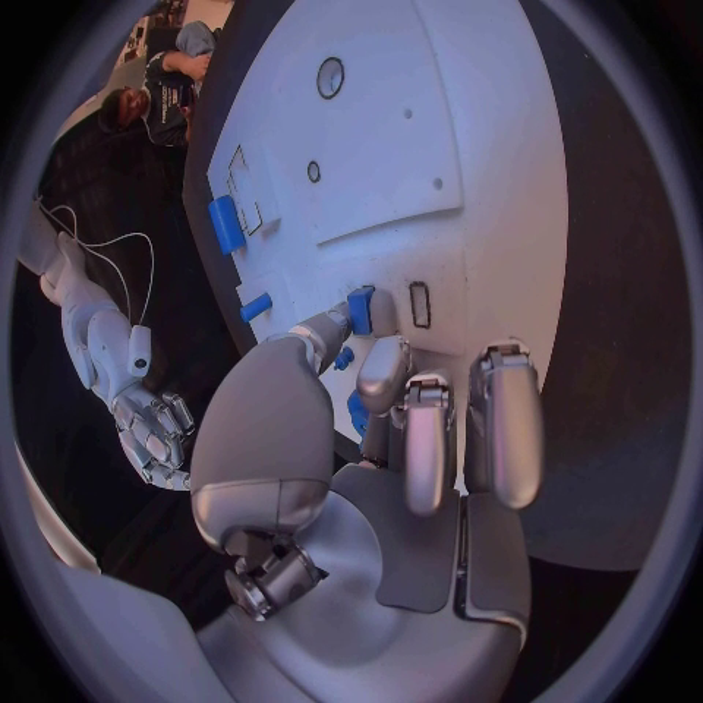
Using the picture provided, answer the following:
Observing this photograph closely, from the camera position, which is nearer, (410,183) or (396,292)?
(410,183)

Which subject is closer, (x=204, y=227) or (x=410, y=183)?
(x=410, y=183)

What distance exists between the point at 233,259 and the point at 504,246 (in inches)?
13.99

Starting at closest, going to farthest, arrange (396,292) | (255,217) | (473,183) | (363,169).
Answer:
(473,183)
(363,169)
(396,292)
(255,217)

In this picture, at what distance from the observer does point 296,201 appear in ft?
0.471

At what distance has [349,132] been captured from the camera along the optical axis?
8.7 cm

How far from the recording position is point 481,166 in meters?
0.066

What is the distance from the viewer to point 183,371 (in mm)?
693

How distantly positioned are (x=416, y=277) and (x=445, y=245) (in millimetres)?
23

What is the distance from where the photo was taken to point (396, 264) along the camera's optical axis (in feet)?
0.369

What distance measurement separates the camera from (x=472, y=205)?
0.077 m

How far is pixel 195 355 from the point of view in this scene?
723 mm

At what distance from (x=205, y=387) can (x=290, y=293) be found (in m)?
0.876

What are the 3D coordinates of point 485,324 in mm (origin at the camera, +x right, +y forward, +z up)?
(74, 100, 13)

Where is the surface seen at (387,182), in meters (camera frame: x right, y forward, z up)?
(0.016, 0.091, 0.072)

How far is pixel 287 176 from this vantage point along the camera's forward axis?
5.24 inches

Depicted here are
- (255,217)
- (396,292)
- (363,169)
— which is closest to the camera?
(363,169)

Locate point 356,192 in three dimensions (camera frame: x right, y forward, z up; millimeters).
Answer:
(0, 104, 75)

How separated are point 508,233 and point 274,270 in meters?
0.216

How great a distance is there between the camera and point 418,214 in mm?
90

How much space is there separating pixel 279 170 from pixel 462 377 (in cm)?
19.5

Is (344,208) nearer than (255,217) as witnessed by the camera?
Yes

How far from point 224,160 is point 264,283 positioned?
0.467 feet
